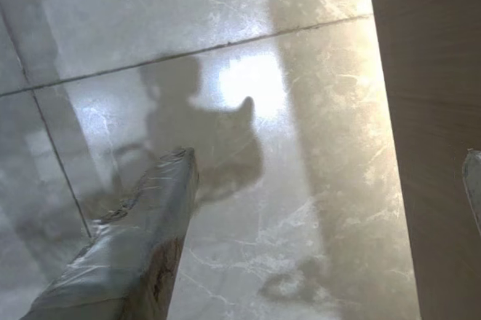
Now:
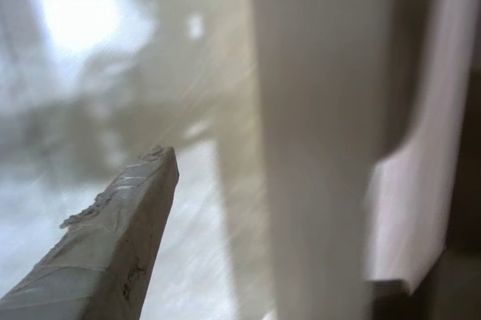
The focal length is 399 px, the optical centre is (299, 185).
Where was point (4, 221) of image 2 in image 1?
hidden
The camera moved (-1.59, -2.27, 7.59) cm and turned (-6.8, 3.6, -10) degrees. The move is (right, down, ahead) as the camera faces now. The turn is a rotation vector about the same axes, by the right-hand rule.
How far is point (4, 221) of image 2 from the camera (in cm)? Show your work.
Same point in image 1: hidden, so can't triangulate
Depth by eye: about 24.4 cm
